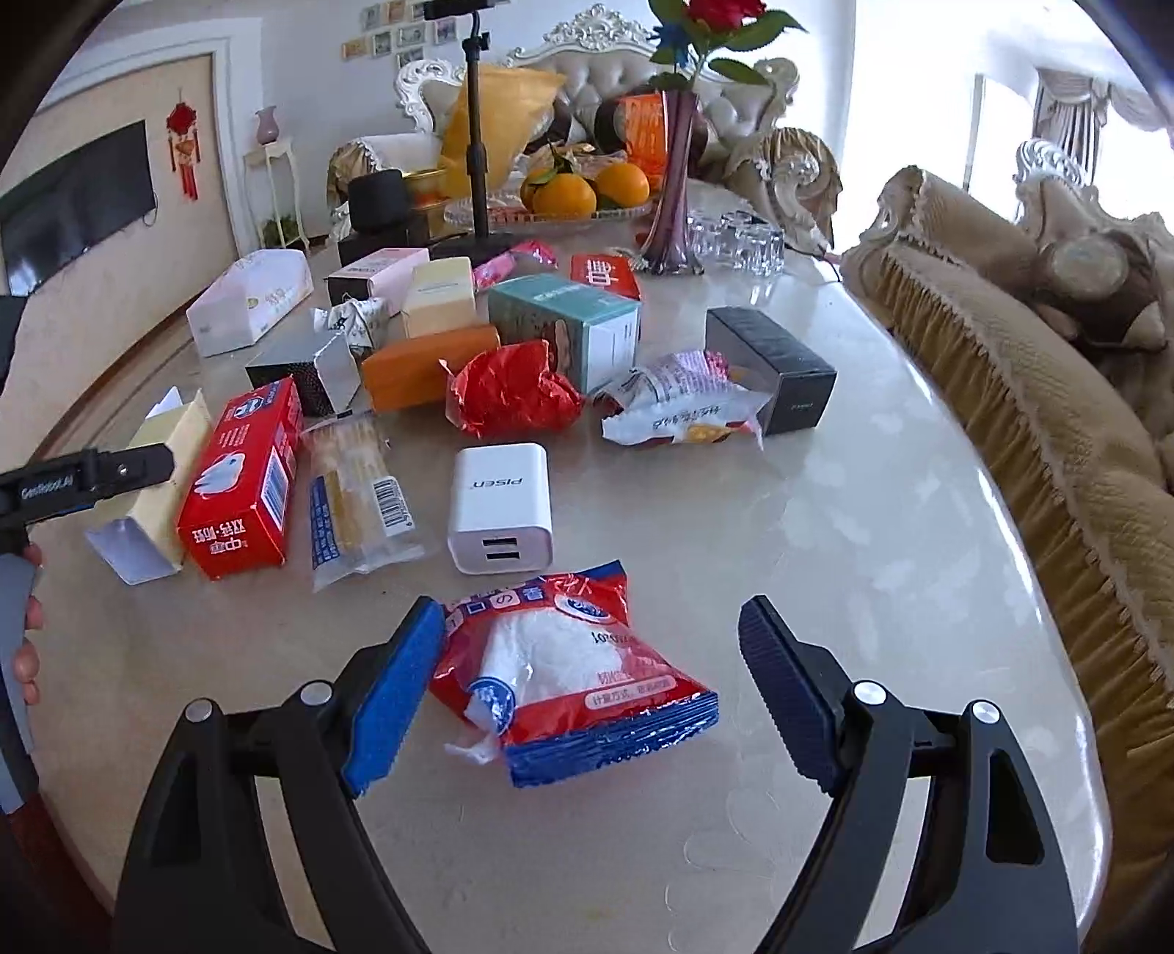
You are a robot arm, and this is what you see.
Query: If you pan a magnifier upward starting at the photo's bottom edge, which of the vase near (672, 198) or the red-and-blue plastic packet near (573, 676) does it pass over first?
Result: the red-and-blue plastic packet
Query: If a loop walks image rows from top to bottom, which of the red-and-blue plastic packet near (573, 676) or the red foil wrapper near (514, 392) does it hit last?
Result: the red-and-blue plastic packet
